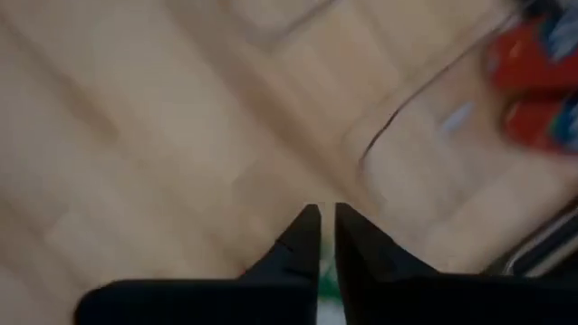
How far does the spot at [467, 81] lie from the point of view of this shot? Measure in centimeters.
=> 30.0 centimeters, roughly.
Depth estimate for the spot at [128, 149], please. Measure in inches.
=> Looks like 11.4 inches.
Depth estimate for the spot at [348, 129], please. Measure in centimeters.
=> Its depth is about 30.1 centimeters.
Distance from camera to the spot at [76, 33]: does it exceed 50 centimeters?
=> No
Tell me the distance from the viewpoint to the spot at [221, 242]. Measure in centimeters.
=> About 31.4 centimeters.
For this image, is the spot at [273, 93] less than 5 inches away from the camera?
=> No
